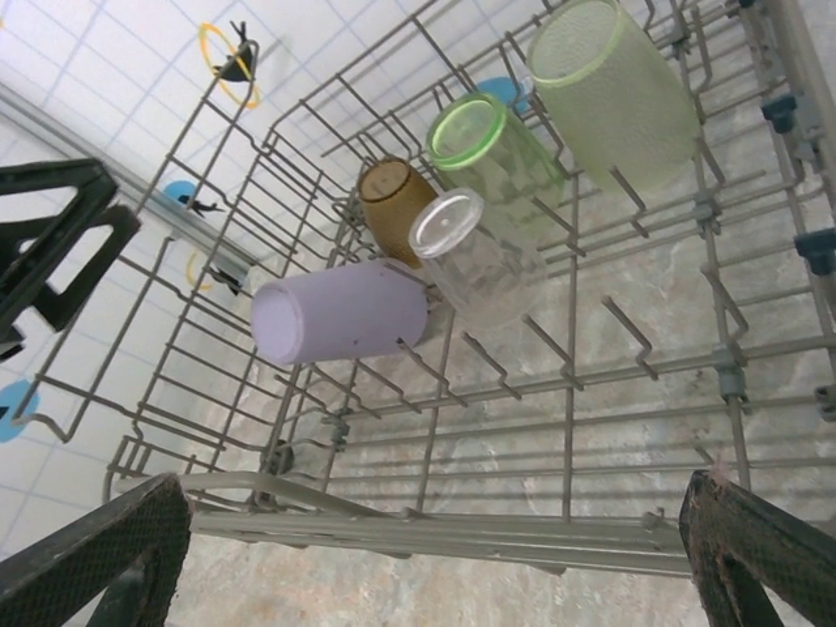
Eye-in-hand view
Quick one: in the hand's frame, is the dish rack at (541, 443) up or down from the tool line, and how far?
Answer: 15.9 cm down
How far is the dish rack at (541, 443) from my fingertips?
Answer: Roughly 27.0 cm
